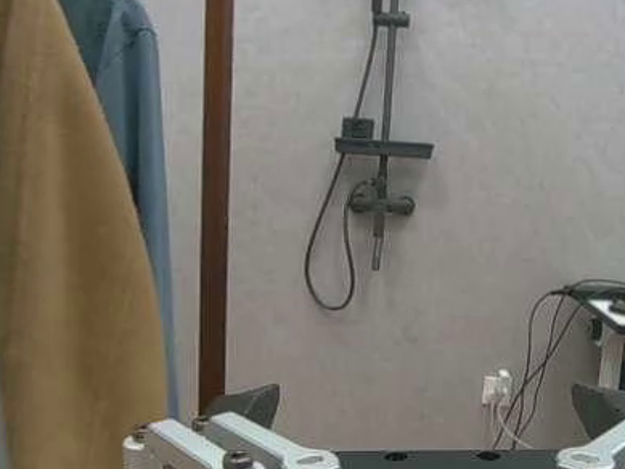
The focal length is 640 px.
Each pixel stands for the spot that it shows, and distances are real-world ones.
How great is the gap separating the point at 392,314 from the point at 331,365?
10.08 inches

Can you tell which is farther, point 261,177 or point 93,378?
point 261,177

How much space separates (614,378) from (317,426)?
3.052ft

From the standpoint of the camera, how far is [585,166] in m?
1.825

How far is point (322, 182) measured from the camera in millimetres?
1957

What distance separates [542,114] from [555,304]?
0.576 m

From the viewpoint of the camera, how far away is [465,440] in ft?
6.411

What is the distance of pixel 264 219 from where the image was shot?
1.996 m

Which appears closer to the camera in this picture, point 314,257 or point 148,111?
point 148,111

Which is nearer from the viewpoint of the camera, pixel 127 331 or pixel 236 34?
pixel 127 331

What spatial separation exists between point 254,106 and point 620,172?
112.7cm

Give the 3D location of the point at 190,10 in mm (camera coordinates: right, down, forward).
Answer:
(-359, -672, 1975)

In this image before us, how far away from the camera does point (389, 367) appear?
6.486 ft

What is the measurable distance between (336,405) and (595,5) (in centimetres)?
145.4

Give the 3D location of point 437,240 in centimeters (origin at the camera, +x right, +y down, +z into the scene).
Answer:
(38.7, 1.8, 191.7)

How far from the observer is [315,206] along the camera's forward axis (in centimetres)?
196.6

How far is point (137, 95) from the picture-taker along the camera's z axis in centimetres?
66.9

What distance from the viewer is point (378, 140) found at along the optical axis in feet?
5.896

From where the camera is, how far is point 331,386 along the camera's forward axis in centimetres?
201.2

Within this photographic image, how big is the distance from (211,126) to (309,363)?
3.505 ft

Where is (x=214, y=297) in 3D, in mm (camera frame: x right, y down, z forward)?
(-177, 119, 1202)
